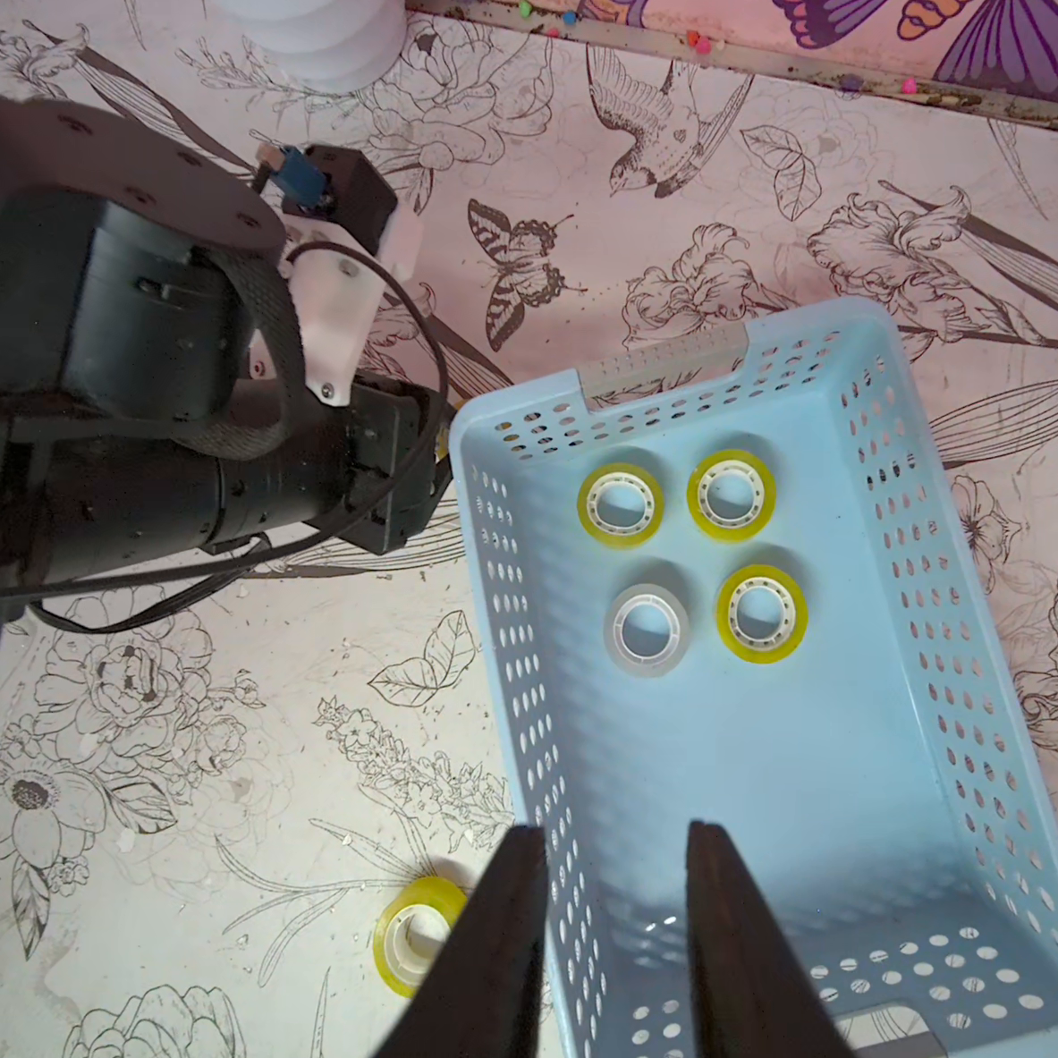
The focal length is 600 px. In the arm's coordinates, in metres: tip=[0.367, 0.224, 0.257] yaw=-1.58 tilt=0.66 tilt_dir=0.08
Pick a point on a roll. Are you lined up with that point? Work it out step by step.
Roll: pixel (424, 907)
Spot straight below the gripper: (648, 708)
Offset right in the image ≈ -0.116 m
Offset up in the image ≈ -0.094 m
Image right, in the arm's axes = (cos(yaw), sin(yaw)) = (cos(-1.58), sin(-1.58)) = (-0.009, -1.000)
Image up, in the arm's axes = (-sin(yaw), cos(yaw)) = (1.000, -0.009)
Move = offset right · image right + offset up · image up = -0.116 · (-0.009, -1.000) + (-0.094) · (1.000, -0.009) = (-0.093, 0.117) m
Target = tip + move = (0.367, 0.224) + (-0.093, 0.117) = (0.274, 0.341) m
Distance to move = √((-0.093)² + 0.117²) = 0.149 m
Lined up (within 0.02 m)? 0.149 ≥ 0.02, so no
